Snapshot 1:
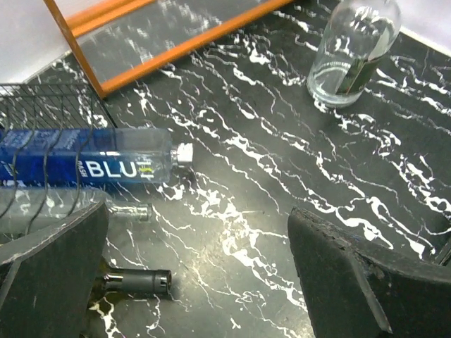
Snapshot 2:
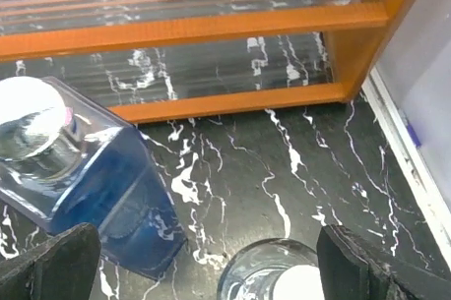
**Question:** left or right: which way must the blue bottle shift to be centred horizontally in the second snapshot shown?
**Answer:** Right.

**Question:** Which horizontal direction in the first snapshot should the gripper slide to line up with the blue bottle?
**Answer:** Left.

